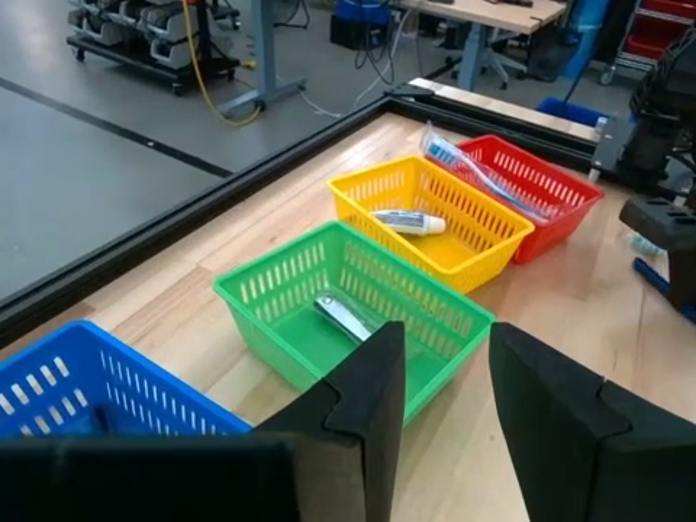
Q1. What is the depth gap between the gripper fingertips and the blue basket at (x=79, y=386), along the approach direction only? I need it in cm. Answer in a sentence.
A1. The gripper's remaining advance to be level with the blue basket at (x=79, y=386) is 12.6 centimetres.

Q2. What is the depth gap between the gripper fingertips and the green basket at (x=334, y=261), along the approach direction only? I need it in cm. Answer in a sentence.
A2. The gripper's remaining advance to be level with the green basket at (x=334, y=261) is 25.4 centimetres.

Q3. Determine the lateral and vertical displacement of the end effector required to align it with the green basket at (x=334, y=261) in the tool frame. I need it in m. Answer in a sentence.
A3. The in-plane displacement from the gripper axis to the green basket at (x=334, y=261) amounts to 0.069 metres to the left and 0.069 metres down.

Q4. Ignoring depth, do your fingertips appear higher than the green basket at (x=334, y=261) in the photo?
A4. No.

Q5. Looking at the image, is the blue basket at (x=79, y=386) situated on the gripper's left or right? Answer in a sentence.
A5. To grasp the blue basket at (x=79, y=386), the jaws have to slide left.

